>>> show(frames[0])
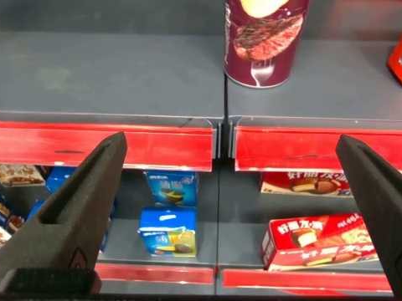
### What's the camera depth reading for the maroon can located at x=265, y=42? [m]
0.214 meters

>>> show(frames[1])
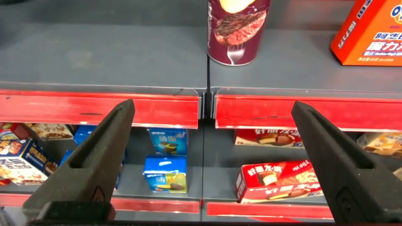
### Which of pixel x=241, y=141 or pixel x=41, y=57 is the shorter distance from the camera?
Pixel x=41, y=57

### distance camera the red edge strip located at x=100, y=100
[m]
0.238 meters

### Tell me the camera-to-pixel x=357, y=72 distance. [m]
0.246 meters

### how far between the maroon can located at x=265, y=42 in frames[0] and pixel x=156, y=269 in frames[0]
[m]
0.465 meters

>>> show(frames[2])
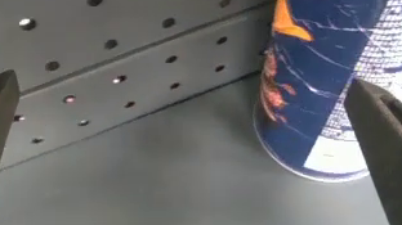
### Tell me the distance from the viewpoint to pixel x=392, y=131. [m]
0.107 meters

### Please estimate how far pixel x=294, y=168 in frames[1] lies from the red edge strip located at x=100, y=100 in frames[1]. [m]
0.411 meters

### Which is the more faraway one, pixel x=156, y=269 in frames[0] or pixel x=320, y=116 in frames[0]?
Pixel x=156, y=269 in frames[0]

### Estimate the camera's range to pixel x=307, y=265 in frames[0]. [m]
0.492 meters

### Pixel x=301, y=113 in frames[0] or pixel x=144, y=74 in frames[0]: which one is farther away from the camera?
Pixel x=144, y=74 in frames[0]

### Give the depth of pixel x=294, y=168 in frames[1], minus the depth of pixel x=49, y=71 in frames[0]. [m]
0.166 meters

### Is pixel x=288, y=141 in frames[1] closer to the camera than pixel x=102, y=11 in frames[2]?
No

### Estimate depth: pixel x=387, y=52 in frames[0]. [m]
0.281 meters

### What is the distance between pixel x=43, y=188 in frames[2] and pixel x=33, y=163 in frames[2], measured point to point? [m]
0.015 meters

